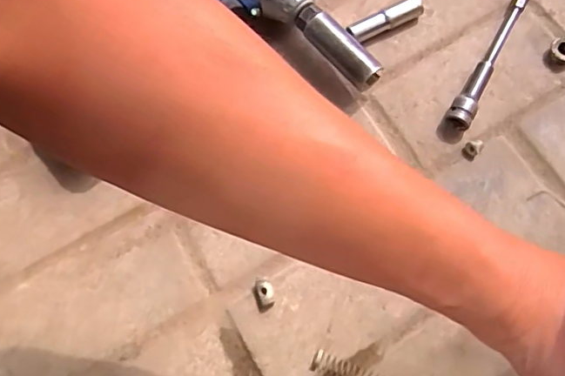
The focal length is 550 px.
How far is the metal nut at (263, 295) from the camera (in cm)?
44.6
